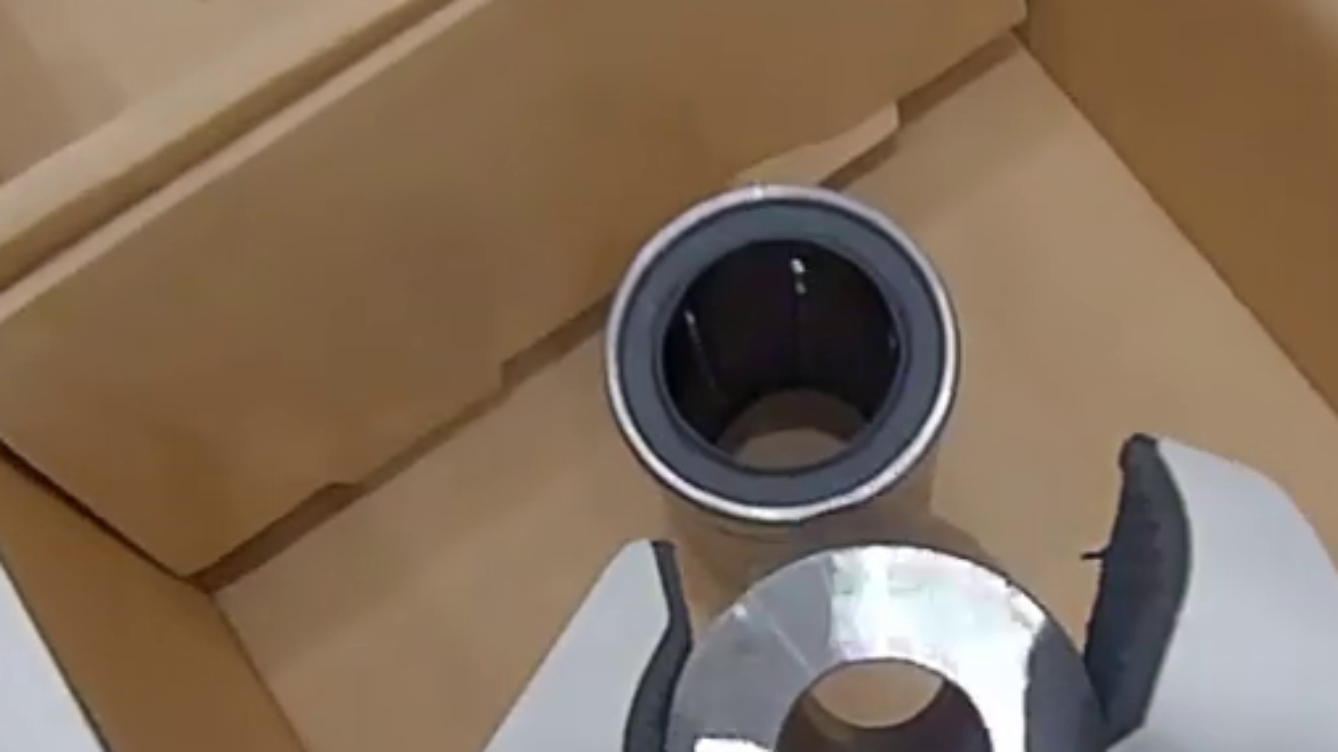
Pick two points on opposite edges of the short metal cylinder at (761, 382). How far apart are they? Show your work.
Physical span ≈ 4.9 cm
Endpoints: (617, 415), (957, 338)
Span in pixels = sqrt((957 - 617)^2 + (415 - 338)^2) = 349 px
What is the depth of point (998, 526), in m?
0.24
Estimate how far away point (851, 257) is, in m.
0.18
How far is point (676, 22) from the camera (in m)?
0.21
